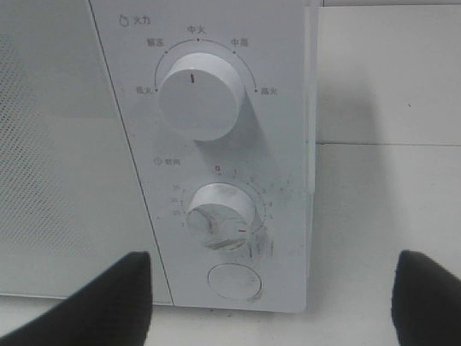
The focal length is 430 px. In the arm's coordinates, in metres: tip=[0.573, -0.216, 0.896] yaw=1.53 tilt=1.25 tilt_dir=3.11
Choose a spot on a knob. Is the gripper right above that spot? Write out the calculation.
Knob: at (202, 89)
Going straight down, the gripper lands: below the picture
Offset right in the picture ≈ -0.030 m
Offset up in the picture ≈ 0.091 m
Picture right, in the arm's axes = (cos(yaw), sin(yaw)) = (cos(1.53), sin(1.53)) = (0.041, 0.999)
Picture up, in the arm's axes = (-sin(yaw), cos(yaw)) = (-0.999, 0.041)
Move = offset right × picture right + offset up × picture up = -0.030 × (0.041, 0.999) + 0.091 × (-0.999, 0.041) = (-0.092, -0.026) m
Target = tip + move = (0.573, -0.216) + (-0.092, -0.026) = (0.481, -0.242) m
Length of the move = √((-0.092)² + (-0.026)²) = 0.096 m
Lined up (within 0.02 m)? 0.096 ≥ 0.02, so no
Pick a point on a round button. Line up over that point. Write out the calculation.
Round button: at (233, 281)
Going straight down, the gripper lands: below the picture
Offset right in the picture ≈ -0.028 m
Offset up in the picture ≈ 0.098 m
Picture right, in the arm's axes = (cos(yaw), sin(yaw)) = (cos(1.53), sin(1.53)) = (0.041, 0.999)
Picture up, in the arm's axes = (-sin(yaw), cos(yaw)) = (-0.999, 0.041)
Move = offset right × picture right + offset up × picture up = -0.028 × (0.041, 0.999) + 0.098 × (-0.999, 0.041) = (-0.099, -0.024) m
Target = tip + move = (0.573, -0.216) + (-0.099, -0.024) = (0.474, -0.240) m
Length of the move = √((-0.099)² + (-0.024)²) = 0.102 m
Lined up to begin with (within 0.02 m)? 0.102 ≥ 0.02, so no
